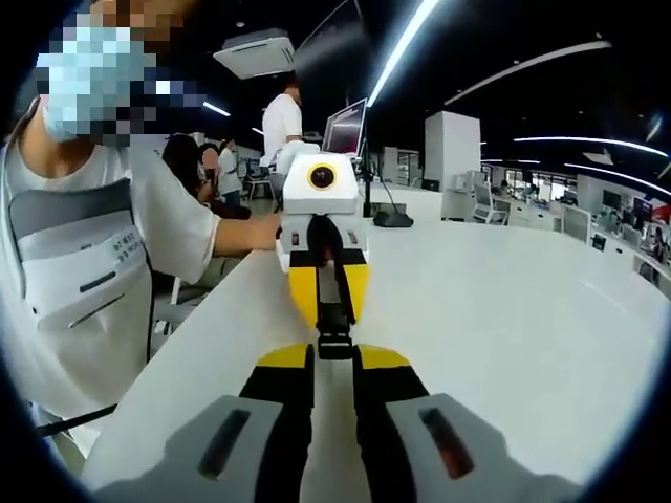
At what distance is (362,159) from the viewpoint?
2.521 feet

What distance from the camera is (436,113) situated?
421.3 cm

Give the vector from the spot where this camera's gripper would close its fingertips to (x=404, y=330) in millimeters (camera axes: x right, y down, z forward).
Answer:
(46, 12, 44)

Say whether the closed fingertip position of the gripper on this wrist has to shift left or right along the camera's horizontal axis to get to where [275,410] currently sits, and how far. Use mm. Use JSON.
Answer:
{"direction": "left", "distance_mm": 30}

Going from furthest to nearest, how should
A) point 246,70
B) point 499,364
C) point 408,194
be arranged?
point 246,70 > point 408,194 > point 499,364

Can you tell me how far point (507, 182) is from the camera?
14.253 ft

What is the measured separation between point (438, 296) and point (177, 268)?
413 millimetres

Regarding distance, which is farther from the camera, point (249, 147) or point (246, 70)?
point (249, 147)

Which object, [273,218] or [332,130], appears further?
[332,130]

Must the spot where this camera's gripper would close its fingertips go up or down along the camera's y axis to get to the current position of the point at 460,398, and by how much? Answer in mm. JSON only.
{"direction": "down", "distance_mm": 36}

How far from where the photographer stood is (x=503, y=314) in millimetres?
173

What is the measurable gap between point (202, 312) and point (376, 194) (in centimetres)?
209.0

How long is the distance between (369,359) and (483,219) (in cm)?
357.8

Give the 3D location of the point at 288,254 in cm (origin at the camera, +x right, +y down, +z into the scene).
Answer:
(-4.2, 0.3, 19.1)

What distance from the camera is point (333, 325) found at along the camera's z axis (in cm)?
14.3

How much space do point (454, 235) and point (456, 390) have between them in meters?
0.439

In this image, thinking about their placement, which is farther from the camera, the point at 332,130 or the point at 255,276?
the point at 332,130

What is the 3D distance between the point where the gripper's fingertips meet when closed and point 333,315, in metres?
0.025

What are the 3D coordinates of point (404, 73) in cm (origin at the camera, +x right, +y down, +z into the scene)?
(123.8, -323.3, 294.5)

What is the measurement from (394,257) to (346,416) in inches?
10.38

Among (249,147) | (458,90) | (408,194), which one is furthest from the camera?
(249,147)

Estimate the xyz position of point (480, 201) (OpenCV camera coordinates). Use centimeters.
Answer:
(232.2, -79.0, 295.9)

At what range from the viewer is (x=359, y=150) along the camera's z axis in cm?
73.8

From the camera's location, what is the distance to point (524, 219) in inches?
81.78

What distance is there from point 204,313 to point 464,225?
671 millimetres

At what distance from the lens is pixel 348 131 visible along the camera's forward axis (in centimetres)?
79.9

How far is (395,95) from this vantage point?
13.045ft
